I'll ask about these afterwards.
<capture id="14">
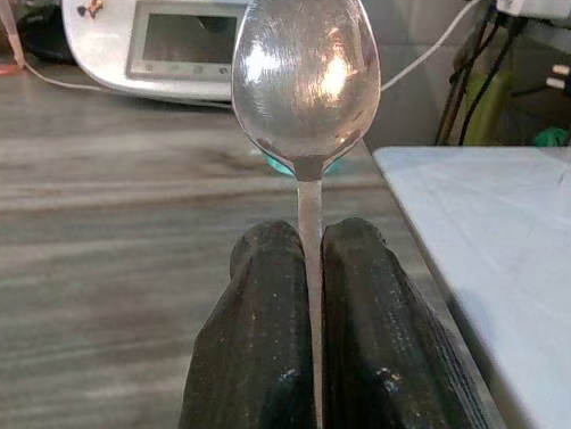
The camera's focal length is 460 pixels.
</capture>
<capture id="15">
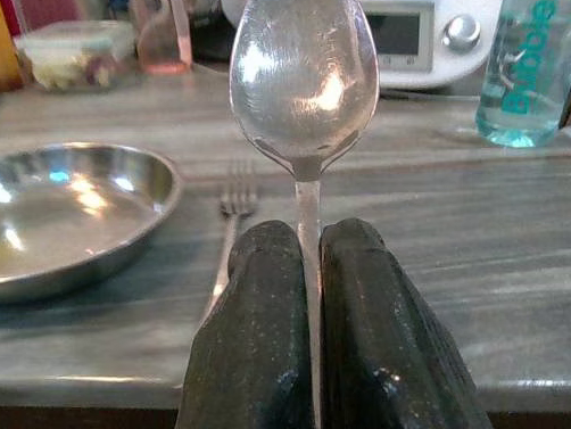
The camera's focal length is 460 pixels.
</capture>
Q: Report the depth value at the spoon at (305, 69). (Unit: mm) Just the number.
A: 123
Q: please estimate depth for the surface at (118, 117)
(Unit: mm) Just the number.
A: 478
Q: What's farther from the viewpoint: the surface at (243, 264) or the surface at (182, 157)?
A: surface at (182, 157)
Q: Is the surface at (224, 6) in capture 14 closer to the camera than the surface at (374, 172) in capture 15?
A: No.
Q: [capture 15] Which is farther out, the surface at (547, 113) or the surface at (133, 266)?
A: surface at (547, 113)
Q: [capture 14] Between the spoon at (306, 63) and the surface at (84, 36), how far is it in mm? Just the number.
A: 434
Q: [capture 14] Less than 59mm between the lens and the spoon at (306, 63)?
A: No.
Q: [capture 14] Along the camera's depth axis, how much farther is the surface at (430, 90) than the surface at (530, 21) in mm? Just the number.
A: 279
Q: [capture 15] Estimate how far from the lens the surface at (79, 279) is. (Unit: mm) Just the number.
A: 224
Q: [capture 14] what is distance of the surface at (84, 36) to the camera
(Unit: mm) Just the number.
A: 469
